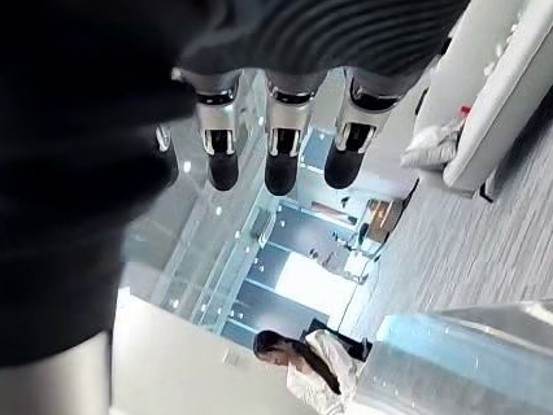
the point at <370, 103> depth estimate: 13.6 centimetres
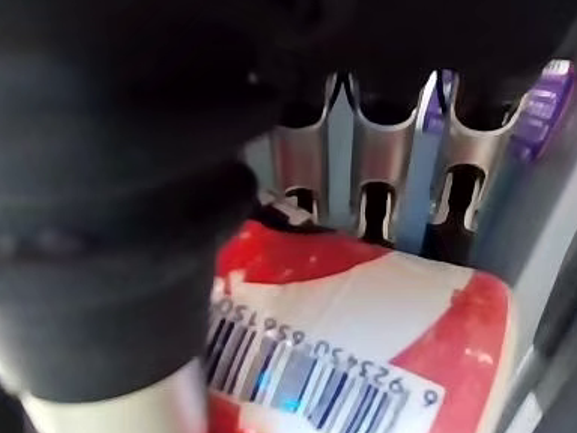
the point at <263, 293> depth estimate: 9.8 centimetres
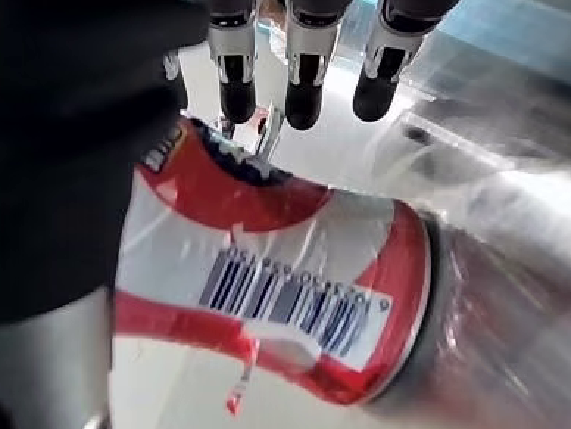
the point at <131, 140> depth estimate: 6.0 centimetres
